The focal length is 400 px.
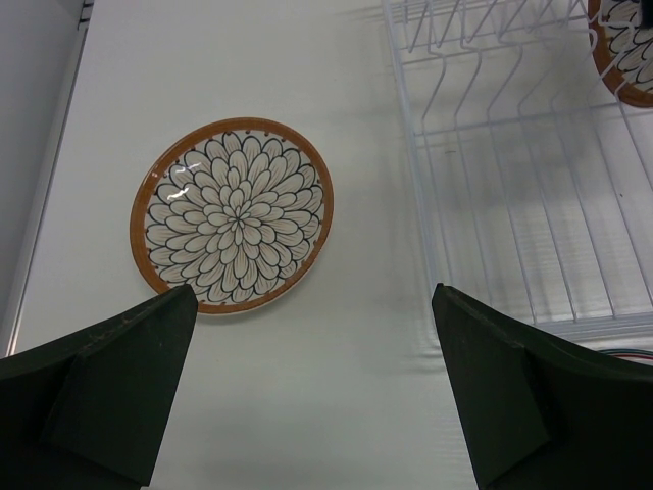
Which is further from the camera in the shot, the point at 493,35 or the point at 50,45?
the point at 50,45

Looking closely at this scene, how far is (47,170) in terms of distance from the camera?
49.4 cm

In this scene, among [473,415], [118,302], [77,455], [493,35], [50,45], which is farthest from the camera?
[50,45]

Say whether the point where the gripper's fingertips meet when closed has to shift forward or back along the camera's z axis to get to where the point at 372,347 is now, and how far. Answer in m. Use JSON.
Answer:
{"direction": "forward", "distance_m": 0.202}

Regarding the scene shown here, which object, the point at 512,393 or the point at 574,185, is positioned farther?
the point at 574,185

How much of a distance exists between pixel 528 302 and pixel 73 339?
341 millimetres

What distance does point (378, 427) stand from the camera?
32.9 cm

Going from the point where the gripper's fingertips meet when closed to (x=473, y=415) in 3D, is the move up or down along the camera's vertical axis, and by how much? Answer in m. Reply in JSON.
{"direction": "down", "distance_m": 0.029}

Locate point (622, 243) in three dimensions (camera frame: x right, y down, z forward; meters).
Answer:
(0.256, -0.002, 0.346)

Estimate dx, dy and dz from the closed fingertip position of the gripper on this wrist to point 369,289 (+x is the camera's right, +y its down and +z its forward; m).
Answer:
(0.043, 0.022, 0.219)

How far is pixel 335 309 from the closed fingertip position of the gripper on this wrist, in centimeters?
22.2

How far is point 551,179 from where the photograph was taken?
376 millimetres

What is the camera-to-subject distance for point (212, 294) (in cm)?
37.4

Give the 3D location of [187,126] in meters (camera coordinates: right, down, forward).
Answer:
(-0.168, -0.140, 0.467)

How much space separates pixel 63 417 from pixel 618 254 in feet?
1.326

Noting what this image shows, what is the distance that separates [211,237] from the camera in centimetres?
40.4

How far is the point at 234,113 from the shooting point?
18.19 inches

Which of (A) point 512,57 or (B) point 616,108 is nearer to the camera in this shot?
(B) point 616,108

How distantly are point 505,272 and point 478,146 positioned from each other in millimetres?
131

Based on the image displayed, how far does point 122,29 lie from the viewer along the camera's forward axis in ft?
1.784

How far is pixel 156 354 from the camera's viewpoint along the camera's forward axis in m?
0.118

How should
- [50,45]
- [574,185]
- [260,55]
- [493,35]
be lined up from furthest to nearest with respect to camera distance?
[50,45]
[260,55]
[493,35]
[574,185]

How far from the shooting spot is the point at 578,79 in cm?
40.7

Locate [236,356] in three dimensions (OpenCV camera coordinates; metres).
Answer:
(-0.087, 0.102, 0.367)

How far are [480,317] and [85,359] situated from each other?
3.73 inches

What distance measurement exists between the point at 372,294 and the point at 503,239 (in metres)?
0.130

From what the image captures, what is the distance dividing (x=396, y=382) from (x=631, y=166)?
0.294 metres
